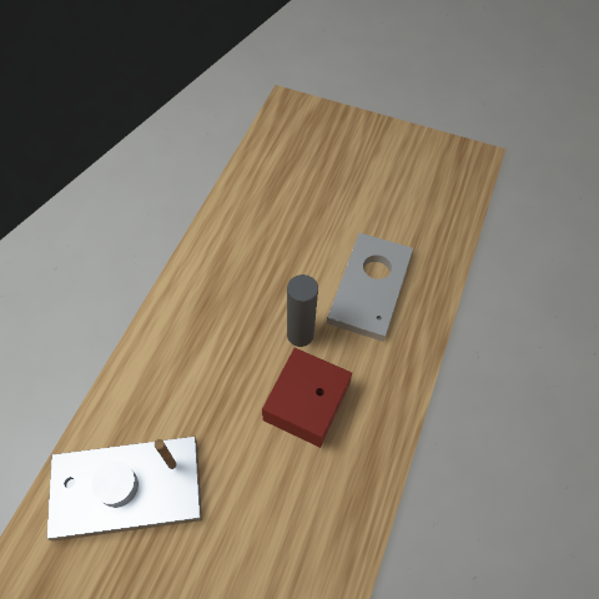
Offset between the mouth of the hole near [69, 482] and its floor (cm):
0.7 centimetres
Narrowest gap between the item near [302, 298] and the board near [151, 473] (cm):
11.7 centimetres
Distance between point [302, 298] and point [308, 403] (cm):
8.5 centimetres
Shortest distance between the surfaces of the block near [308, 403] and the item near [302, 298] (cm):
1.4 centimetres
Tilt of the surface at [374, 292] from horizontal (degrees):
0°
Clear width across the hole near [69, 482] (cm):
0.9 centimetres
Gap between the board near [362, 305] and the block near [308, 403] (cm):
4.6 centimetres
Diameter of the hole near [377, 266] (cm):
2.7 centimetres
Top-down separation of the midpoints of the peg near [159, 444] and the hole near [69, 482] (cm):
7.9 centimetres
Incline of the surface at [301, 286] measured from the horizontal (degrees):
0°
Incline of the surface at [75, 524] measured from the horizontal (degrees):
0°
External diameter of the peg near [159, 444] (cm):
0.7 centimetres
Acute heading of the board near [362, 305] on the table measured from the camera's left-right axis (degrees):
71°
